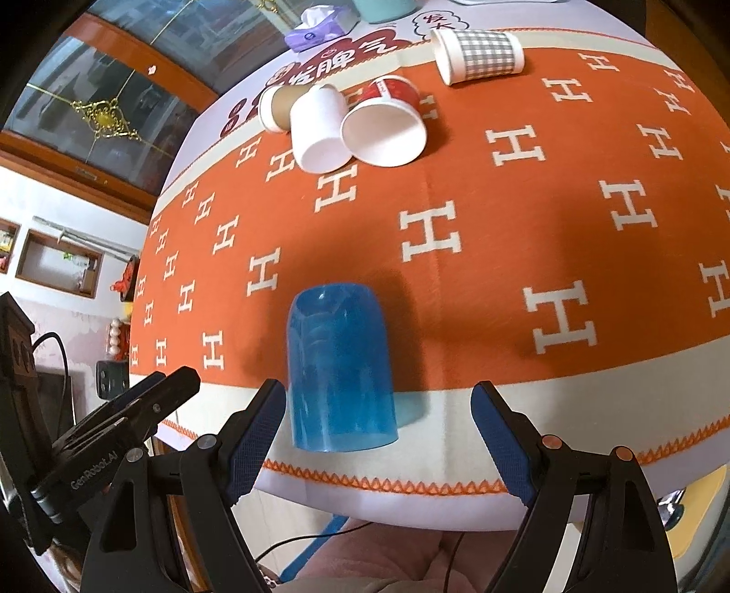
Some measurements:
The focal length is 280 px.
Operator: Test: the translucent blue cup @ [341, 382] width greater than 10 cm?
Robot: No.
